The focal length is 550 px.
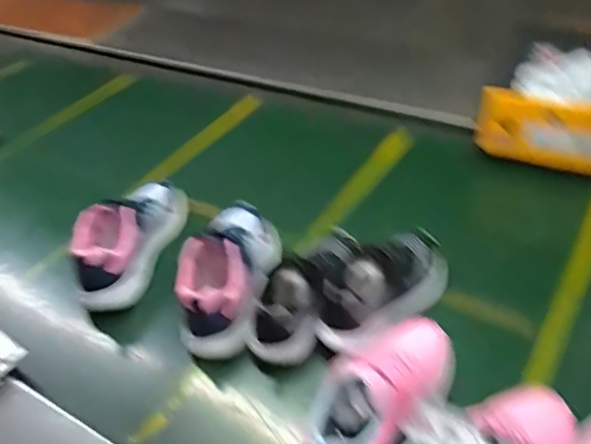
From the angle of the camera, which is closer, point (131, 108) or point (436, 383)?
point (436, 383)

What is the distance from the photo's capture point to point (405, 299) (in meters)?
0.727

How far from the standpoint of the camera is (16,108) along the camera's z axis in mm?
1260

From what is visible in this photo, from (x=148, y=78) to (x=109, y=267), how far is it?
0.657 meters

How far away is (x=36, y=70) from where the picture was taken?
132.5cm

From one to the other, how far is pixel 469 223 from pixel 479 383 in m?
0.320

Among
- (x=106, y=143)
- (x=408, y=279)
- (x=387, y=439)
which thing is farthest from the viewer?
(x=106, y=143)

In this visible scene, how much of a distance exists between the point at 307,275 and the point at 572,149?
49.1 centimetres

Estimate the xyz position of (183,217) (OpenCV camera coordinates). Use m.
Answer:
(-0.180, -0.008, 0.896)

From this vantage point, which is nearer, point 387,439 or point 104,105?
point 387,439

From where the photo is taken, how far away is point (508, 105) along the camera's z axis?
0.865 m

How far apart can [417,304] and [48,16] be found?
1544 mm

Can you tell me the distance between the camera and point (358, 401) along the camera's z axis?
543 millimetres

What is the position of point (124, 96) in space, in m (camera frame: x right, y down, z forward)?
(-0.383, -0.280, 1.242)

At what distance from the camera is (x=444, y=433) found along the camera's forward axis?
0.473 metres

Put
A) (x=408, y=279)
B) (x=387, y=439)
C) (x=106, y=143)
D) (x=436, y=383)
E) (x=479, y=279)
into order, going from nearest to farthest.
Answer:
(x=387, y=439) → (x=436, y=383) → (x=408, y=279) → (x=479, y=279) → (x=106, y=143)

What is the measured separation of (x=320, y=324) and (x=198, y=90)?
756 millimetres

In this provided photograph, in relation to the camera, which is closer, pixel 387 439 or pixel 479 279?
pixel 387 439

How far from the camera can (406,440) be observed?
1.695 ft

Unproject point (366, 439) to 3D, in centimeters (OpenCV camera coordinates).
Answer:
(6.7, 20.8, 52.9)

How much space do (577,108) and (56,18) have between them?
1.538 metres

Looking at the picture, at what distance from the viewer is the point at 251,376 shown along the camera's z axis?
0.703m

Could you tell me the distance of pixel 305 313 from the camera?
68.6 centimetres
